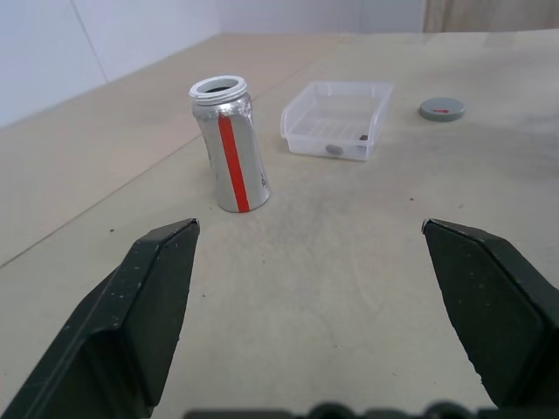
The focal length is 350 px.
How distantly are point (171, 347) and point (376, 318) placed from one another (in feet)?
0.515

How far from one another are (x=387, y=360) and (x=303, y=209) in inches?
5.74

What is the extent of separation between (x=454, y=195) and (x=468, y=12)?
2.742ft

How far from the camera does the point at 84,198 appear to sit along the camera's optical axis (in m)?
0.364

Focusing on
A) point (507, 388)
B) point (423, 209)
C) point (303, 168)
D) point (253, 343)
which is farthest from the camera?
point (303, 168)

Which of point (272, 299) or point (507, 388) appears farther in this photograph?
point (272, 299)

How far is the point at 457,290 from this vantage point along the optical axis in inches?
3.34

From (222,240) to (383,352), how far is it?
15.1cm

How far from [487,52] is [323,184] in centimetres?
42.6

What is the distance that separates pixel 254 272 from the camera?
9.85 inches

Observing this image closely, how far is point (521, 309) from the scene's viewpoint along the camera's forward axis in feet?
0.210

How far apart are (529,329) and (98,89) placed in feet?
2.622

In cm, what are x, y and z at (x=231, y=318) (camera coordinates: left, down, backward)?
(3.2, 7.0, -22.2)

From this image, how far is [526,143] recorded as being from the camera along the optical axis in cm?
32.7

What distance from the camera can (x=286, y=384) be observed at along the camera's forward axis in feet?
0.603

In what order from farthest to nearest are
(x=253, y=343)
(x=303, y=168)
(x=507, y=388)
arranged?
(x=303, y=168) → (x=253, y=343) → (x=507, y=388)

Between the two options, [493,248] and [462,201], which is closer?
[493,248]

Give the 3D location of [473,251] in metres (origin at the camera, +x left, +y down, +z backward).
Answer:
(-0.044, 0.010, -0.078)

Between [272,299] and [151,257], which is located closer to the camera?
[151,257]

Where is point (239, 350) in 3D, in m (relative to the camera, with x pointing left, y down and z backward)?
(0.024, 0.084, -0.204)

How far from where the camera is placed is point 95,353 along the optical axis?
0.192 feet

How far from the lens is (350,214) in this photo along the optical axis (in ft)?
0.934

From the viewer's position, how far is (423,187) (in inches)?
11.74
